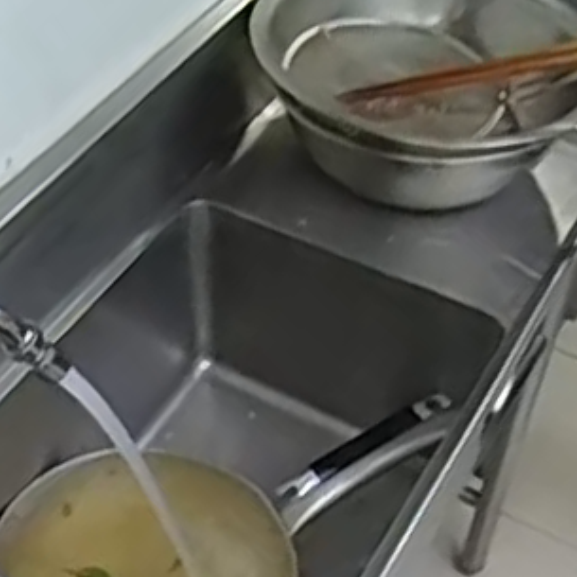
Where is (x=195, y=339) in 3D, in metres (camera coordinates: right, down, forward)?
(-0.111, 0.062, 1.344)

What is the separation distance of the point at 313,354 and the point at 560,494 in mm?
898

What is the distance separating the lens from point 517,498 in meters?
1.992

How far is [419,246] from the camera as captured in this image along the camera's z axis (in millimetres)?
1160

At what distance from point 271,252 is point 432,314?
0.184 metres

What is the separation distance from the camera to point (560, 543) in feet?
6.540

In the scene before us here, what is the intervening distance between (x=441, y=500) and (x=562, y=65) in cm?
83.4

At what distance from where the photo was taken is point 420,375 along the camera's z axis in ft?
4.014

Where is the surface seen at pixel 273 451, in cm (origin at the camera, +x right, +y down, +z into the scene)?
(-1.8, 19.2, 131.7)

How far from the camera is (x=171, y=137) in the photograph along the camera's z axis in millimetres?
1232

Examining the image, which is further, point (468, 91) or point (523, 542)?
point (523, 542)

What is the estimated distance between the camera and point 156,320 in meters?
1.334

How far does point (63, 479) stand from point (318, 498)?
0.855 ft

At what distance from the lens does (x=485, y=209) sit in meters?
1.159

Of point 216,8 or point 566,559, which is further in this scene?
point 566,559

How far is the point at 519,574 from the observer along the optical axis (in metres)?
2.042

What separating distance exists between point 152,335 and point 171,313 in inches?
2.08

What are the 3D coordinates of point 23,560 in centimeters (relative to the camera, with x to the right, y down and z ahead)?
(-25.8, 26.5, 107.7)

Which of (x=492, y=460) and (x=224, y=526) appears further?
(x=492, y=460)

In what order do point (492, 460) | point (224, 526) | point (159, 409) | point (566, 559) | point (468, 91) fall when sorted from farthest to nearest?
1. point (566, 559)
2. point (492, 460)
3. point (159, 409)
4. point (468, 91)
5. point (224, 526)

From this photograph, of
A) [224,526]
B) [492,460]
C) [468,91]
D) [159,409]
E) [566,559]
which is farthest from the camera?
[566,559]

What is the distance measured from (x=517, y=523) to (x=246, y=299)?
95.9cm

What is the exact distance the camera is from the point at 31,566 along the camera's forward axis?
1.074 m
